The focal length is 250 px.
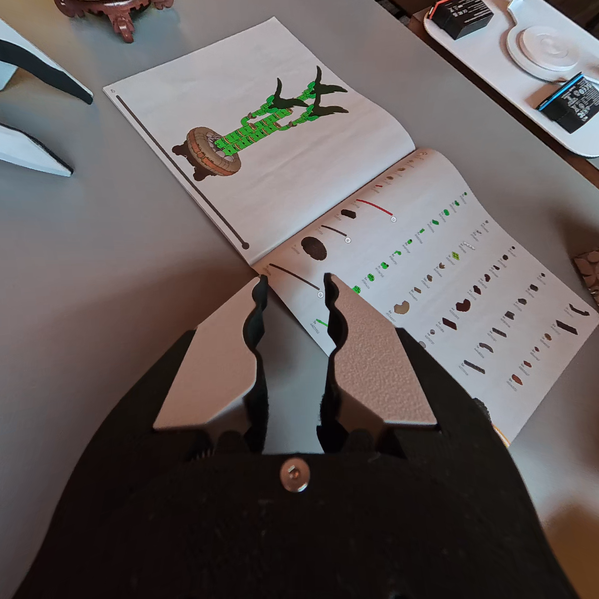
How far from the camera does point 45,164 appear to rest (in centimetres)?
16.8

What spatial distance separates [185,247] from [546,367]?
26.1 cm

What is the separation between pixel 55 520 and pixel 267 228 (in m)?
0.163

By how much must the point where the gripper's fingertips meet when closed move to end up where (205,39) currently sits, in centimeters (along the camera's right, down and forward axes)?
(-8.5, -22.6, 7.8)

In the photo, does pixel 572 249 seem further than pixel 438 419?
Yes

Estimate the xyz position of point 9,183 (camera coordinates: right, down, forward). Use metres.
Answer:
(-0.202, -0.081, 0.175)

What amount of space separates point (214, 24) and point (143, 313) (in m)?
0.281

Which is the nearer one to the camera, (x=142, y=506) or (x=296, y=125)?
(x=142, y=506)

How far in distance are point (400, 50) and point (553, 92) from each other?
0.475 ft

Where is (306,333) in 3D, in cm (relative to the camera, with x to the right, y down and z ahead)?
(0.5, 2.3, 16.5)

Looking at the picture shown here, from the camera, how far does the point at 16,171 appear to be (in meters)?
0.178

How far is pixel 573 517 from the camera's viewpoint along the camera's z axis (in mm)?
147

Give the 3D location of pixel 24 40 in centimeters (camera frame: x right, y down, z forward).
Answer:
(-18.1, -17.0, 16.5)

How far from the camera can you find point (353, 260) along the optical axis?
17.5 cm

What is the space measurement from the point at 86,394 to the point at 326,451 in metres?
0.141

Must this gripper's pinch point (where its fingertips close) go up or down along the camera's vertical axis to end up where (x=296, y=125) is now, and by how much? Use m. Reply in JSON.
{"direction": "up", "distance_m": 0.132}

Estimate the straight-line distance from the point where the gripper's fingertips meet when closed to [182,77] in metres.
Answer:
0.213

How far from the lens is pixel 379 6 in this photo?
0.268m

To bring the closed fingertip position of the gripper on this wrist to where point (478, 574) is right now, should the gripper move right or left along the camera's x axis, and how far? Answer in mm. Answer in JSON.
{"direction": "right", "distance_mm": 29}

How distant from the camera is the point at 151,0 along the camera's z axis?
22.2cm

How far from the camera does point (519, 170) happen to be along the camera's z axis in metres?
0.220

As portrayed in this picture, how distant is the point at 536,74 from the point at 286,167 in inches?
10.84

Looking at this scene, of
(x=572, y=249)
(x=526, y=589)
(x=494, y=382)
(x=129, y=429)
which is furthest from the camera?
(x=572, y=249)

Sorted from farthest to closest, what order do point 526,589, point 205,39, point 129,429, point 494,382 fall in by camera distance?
point 205,39 > point 494,382 > point 129,429 > point 526,589

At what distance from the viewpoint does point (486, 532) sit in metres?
0.043

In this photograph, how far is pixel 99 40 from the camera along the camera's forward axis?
0.219 metres

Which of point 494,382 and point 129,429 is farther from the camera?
point 494,382
